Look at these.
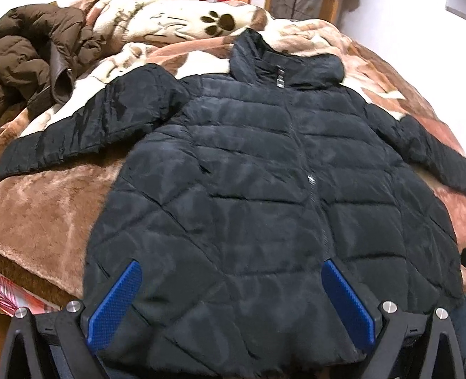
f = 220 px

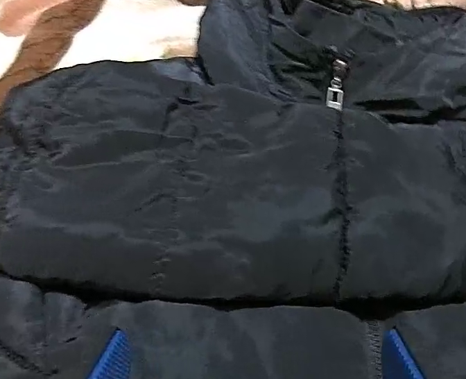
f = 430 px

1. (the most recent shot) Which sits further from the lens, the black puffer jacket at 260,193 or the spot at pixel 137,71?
The spot at pixel 137,71
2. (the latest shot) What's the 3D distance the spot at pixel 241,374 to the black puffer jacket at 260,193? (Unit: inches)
3.8 inches
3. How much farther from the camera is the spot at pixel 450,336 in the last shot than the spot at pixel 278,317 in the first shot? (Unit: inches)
1.8 inches
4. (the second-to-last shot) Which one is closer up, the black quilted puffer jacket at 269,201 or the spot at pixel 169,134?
The black quilted puffer jacket at 269,201
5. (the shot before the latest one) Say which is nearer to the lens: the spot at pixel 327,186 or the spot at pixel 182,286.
The spot at pixel 182,286
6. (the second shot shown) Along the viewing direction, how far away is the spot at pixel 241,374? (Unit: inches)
7.3 inches
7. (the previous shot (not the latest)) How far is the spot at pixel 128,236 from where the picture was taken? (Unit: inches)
7.2 inches
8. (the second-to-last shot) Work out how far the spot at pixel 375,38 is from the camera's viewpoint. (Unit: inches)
56.4 inches
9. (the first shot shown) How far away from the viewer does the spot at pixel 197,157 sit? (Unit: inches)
10.5 inches
